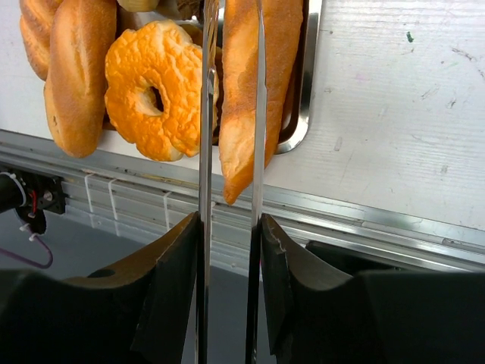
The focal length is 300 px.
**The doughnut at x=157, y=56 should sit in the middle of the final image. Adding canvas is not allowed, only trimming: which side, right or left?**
Right.

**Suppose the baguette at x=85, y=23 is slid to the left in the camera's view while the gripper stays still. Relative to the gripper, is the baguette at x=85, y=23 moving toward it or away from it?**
Away from it.

